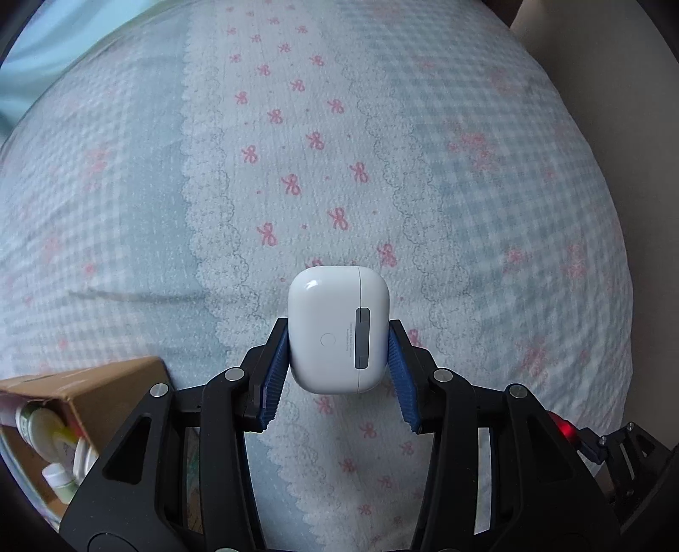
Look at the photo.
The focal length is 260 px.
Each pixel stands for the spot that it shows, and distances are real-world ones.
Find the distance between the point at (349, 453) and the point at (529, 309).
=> 0.188 m.
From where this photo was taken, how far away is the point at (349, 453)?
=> 0.159 m.
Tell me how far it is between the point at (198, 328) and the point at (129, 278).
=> 0.073 m.
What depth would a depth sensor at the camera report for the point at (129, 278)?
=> 0.155 m.
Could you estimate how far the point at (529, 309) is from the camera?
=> 0.179 m.
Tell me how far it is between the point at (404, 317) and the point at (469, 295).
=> 0.055 m.
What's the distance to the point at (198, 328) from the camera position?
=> 0.160 m.
